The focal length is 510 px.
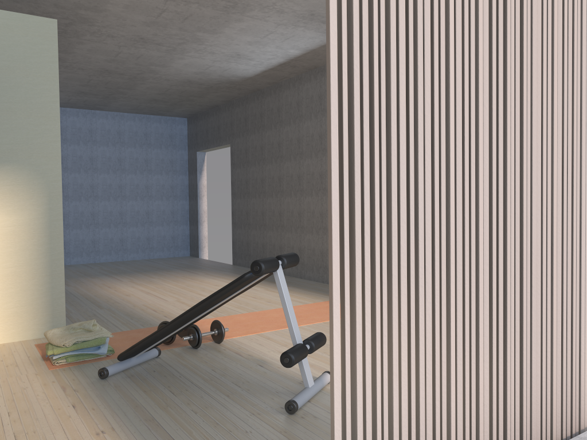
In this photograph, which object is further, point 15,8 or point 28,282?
point 15,8

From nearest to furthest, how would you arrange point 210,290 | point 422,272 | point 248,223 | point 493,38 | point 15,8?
point 422,272
point 493,38
point 15,8
point 210,290
point 248,223

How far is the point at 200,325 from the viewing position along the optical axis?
433 centimetres

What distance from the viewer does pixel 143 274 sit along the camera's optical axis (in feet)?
25.1

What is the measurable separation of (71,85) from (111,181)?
2.42 metres

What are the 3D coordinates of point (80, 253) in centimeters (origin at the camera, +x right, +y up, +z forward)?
(-381, -60, 911)

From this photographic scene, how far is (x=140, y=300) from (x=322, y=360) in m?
2.87

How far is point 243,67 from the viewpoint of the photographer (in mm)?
6440

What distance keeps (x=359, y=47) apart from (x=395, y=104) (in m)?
0.16

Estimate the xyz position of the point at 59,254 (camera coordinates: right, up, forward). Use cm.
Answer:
(-187, -28, 406)

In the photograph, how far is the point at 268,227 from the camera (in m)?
7.64

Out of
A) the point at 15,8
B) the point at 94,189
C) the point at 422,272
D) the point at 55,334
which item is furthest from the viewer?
the point at 94,189

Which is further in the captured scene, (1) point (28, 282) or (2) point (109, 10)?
(2) point (109, 10)

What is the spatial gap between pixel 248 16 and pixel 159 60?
1.82 meters

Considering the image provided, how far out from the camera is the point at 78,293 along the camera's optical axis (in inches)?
239

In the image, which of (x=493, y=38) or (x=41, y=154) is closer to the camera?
(x=493, y=38)

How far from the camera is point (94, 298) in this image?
567 cm

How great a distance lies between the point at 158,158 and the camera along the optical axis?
985cm

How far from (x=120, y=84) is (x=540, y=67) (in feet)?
22.1

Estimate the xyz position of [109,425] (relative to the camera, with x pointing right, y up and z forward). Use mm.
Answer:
(-864, -967, 2392)

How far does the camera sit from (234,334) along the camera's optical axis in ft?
13.2

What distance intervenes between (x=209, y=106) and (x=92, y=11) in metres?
4.51

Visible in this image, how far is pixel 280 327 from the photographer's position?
4233mm
